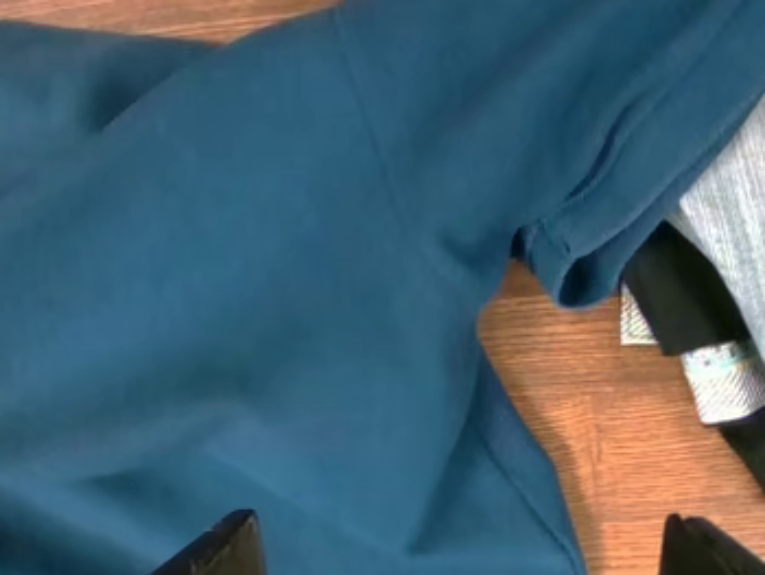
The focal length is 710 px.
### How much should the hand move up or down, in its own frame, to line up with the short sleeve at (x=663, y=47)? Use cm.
up 4.9

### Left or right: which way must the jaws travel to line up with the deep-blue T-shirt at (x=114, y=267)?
left

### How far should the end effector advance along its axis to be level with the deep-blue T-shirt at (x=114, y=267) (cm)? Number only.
18.7

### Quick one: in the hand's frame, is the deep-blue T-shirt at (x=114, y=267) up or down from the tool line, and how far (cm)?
down 3.9

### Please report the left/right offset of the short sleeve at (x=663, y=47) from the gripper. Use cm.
right 5.3

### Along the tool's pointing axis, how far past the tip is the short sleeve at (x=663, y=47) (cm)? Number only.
14.5

